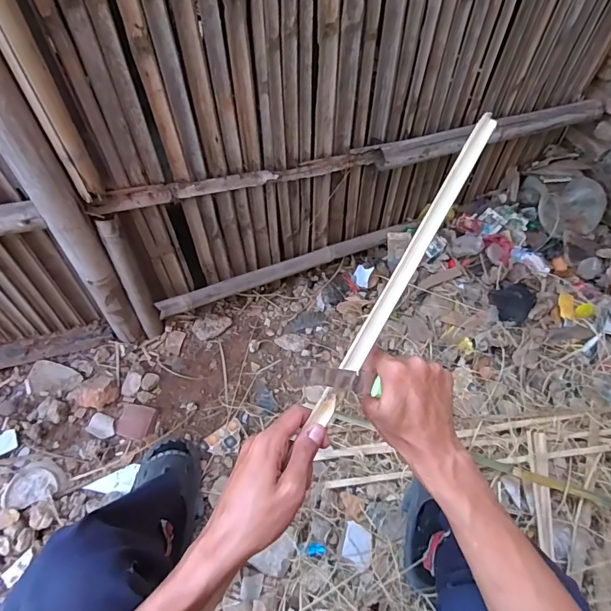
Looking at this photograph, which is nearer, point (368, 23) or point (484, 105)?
point (368, 23)

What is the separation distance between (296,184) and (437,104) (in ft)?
1.370

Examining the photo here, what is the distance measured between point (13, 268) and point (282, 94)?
735mm

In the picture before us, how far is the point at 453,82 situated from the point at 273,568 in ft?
3.907

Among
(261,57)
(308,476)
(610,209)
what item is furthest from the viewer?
(610,209)

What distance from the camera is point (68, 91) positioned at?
729 mm

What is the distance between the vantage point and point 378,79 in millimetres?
968

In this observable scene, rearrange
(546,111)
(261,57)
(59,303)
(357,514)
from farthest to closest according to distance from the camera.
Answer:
(546,111) > (59,303) > (357,514) > (261,57)

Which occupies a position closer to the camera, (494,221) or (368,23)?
(368,23)

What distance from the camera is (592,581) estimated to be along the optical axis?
87.3cm

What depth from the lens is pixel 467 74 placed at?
105.3 centimetres

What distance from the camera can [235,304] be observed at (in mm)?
1287

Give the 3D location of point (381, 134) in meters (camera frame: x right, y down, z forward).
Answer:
(0.194, -0.437, 1.087)

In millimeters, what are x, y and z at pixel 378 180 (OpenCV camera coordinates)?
(209, -357, 1216)

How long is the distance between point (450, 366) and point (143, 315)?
2.745ft

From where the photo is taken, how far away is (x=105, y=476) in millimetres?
985

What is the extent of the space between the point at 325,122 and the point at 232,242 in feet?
1.255

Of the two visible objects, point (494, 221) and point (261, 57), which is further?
point (494, 221)

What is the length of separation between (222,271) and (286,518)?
0.907 m

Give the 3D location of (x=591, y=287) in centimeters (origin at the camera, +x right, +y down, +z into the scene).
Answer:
(84.6, -5.2, 125.9)

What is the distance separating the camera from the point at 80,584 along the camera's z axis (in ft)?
1.301

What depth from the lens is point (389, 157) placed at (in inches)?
42.49

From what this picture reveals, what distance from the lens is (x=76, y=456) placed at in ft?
3.342
